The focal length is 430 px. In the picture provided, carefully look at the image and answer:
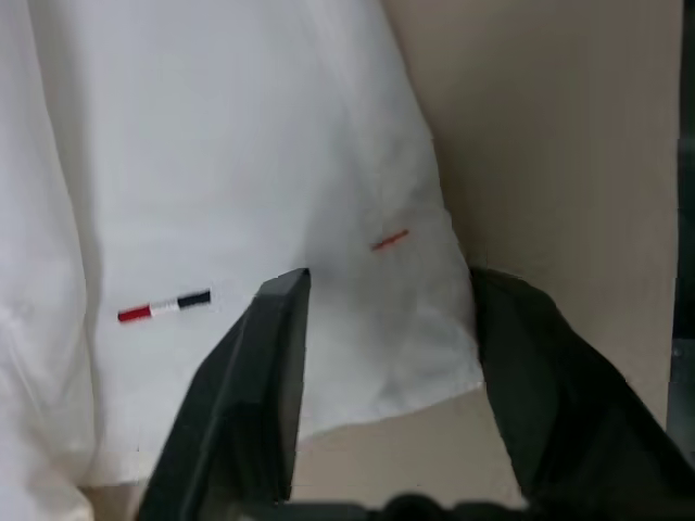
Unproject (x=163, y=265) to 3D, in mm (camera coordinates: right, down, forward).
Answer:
(-51, 1, 122)

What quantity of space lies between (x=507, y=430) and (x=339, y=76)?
0.08 m

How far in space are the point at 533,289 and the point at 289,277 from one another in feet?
0.17

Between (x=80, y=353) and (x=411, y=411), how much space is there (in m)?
0.10

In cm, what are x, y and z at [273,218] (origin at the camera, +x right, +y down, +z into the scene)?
(-1.8, -1.0, 10.6)

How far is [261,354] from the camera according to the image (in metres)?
0.07

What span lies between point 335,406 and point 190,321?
1.91 inches

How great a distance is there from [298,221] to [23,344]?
0.285 feet

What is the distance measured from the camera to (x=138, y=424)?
0.460 ft

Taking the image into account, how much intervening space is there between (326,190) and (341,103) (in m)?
0.02

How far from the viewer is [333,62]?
0.306ft

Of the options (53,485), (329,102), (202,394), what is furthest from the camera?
(53,485)

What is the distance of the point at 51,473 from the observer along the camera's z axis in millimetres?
136

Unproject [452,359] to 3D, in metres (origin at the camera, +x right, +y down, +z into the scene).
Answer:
(0.024, 0.023, 0.098)

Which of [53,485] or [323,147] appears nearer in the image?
[323,147]

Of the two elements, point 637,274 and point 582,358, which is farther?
point 637,274

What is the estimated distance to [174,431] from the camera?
2.47 inches

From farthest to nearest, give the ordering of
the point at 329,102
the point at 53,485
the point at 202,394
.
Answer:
the point at 53,485
the point at 329,102
the point at 202,394

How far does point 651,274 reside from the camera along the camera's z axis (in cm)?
10.3

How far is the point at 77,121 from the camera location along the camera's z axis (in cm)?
11.2

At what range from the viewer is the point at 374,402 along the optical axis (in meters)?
0.11

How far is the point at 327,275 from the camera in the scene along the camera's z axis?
0.10 metres
